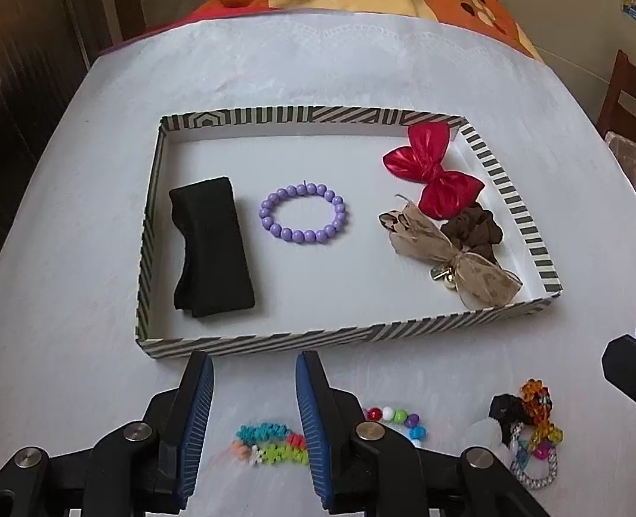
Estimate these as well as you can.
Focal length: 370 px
How far does the camera sit from the spot at x=560, y=245? Report lengths in metres. About 0.346 meters.
Am I right that the spot at x=61, y=228 is closer to the camera than the spot at x=542, y=181, or not? Yes.
What distance is there between the spot at x=61, y=228 and the spot at x=560, y=245? Report lengths in metres. About 0.503 meters.
